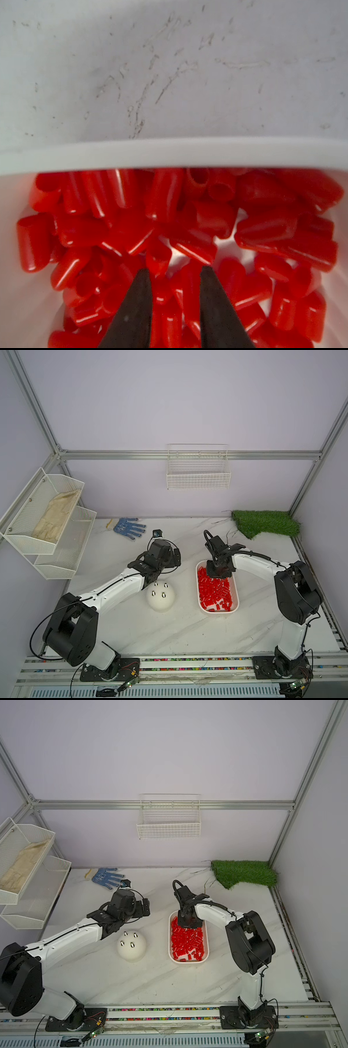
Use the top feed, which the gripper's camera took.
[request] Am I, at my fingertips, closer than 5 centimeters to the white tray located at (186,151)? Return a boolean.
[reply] False
